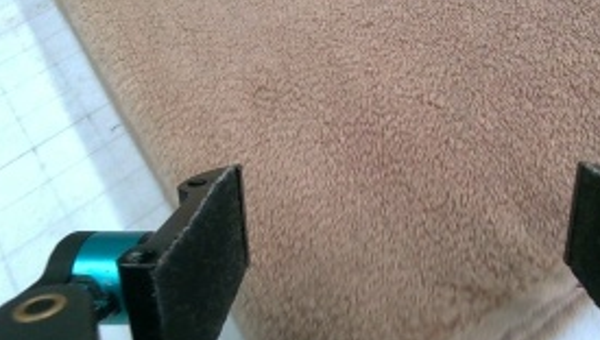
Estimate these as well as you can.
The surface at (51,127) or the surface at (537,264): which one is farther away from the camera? The surface at (51,127)
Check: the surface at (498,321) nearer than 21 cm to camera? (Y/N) Y
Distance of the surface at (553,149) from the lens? 13.7 cm
